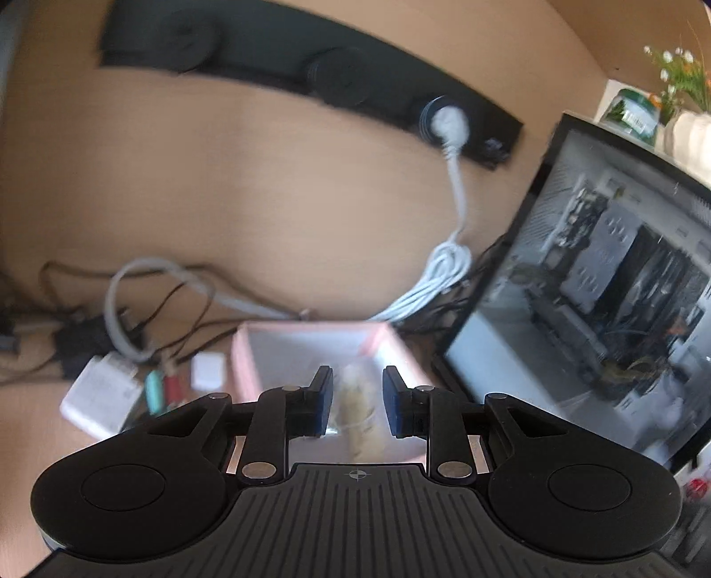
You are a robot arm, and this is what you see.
Is pixel 86,277 more distant from the camera than 770 mm? Return a boolean.
=> false
What depth would a depth sensor at the camera report for pixel 140,299? Roughly is fine. Reply in plain English.
=> About 350 mm.
So how far away from us is pixel 254,357 in this picture? Roughly is fine. Reply in plain English.
=> 362 mm, roughly.
Give me the range from the camera to pixel 272,169. Roughly is fine. Reply in plain English.
=> Roughly 335 mm.
Estimate the distance that separates pixel 254,357 and pixel 278,258. Roughly is fine. Reply in plain English.
=> Estimated: 123 mm.
In this image, which is closer: pixel 278,258 or pixel 249,164? Reply in plain English.
=> Looks like pixel 249,164.
